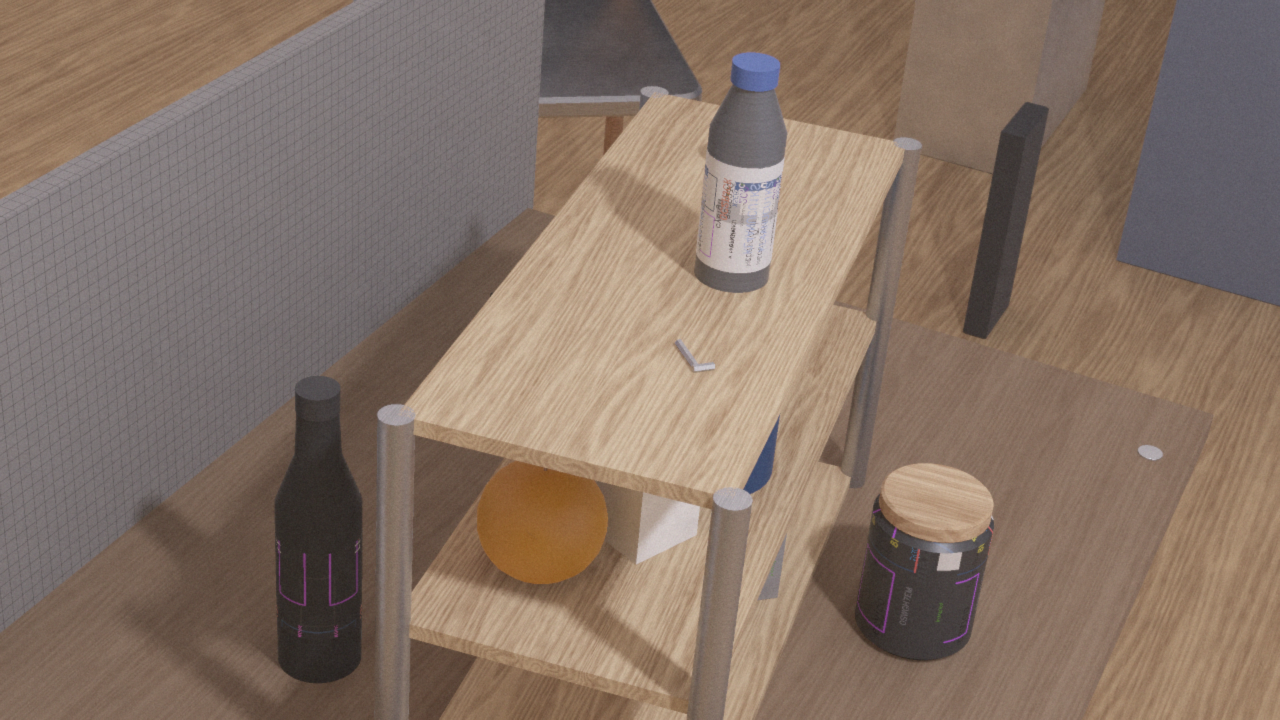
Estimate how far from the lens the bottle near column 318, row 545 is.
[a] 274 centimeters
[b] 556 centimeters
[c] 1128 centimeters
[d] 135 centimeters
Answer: [d] 135 centimeters
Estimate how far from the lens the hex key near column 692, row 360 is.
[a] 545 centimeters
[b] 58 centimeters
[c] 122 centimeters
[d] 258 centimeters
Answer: [c] 122 centimeters
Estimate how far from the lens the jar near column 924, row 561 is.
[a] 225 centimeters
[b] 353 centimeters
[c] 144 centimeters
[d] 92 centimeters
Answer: [c] 144 centimeters
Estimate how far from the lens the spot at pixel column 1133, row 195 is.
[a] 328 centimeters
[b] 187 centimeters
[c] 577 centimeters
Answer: [a] 328 centimeters
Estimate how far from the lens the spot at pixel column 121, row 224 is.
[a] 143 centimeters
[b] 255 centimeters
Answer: [a] 143 centimeters
